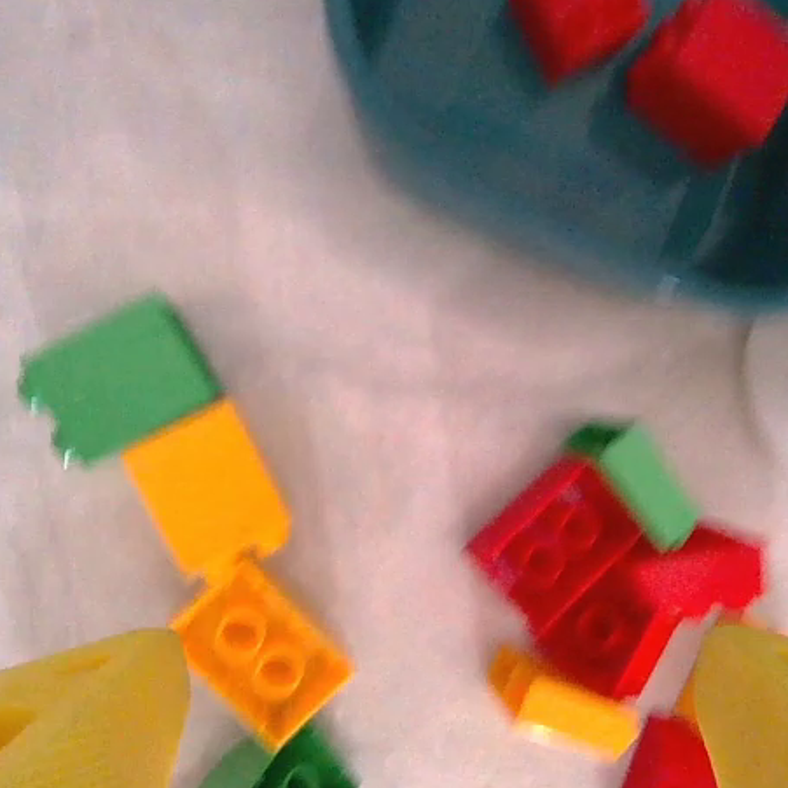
Based on the photo, which is farther from the gripper's fingertips: the side-lying green lego near (626, 455) or the red plastic building brick near (715, 79)?
[A] the side-lying green lego
[B] the red plastic building brick
B
For the yellow lego near (264, 657) to end up at the side-lying green lego near (626, 455), does it shift right or left?
[A] right
[B] left
A
The red plastic building brick near (715, 79) won't move. To reach it, does the yellow lego near (264, 657) go up or down in the image?
[A] down
[B] up
B
